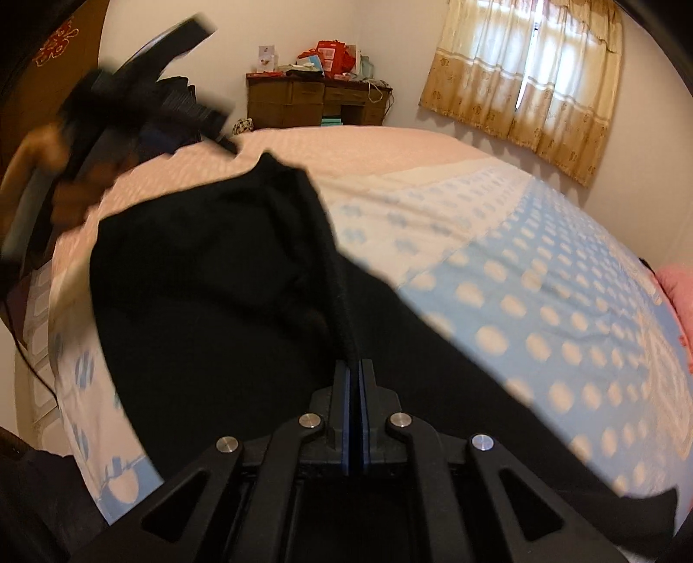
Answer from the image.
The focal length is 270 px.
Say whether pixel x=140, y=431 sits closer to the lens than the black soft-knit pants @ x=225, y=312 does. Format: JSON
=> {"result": true}
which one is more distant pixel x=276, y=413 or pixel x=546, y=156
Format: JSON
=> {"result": "pixel x=546, y=156"}
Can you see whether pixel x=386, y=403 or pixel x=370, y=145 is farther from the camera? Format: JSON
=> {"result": "pixel x=370, y=145"}
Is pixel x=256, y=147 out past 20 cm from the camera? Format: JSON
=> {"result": true}
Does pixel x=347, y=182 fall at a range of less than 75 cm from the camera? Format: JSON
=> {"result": true}
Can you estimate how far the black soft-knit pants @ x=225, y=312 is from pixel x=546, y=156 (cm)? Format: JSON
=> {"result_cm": 218.7}
